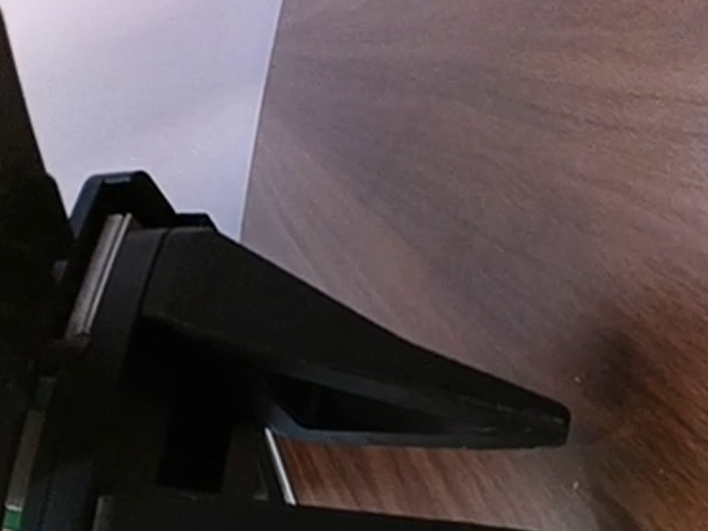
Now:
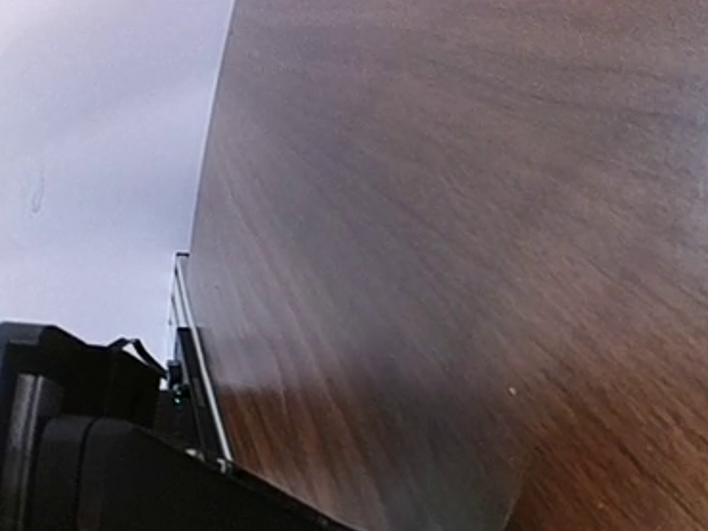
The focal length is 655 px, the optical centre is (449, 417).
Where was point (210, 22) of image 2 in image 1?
[249, 55]
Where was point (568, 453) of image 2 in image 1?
[630, 428]
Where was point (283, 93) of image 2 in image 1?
[333, 122]
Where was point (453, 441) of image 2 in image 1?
hidden
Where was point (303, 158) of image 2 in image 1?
[357, 183]
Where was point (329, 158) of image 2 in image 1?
[386, 182]
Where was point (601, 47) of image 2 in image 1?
[645, 77]
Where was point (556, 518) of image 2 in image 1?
[621, 488]
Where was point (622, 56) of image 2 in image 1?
[664, 85]
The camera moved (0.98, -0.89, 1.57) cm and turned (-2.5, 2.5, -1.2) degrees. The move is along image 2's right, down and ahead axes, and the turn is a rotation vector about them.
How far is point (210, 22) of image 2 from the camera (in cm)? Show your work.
Match in image 1: (249, 55)
Lens distortion: too large to triangulate
Depth by eye ≈ 42.1 cm
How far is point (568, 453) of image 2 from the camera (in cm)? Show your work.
Match in image 1: (630, 428)
Lens distortion: small
Corrected for the turn = (630, 428) rotated by (2.5, -2.5, 1.2) degrees = (600, 403)
Disparity in y = 403 - 453 = -50 px
Pixels from centre = 403 - 417 = -14 px
Depth = (focal length × move down - pixels from centre × move ahead) / disparity = (655 × (-0.89) - (-14) × 1.57) / (-50) = (-582.95 - (-21.98)) / (-50) = -560.97 / (-50) = 11.2 cm
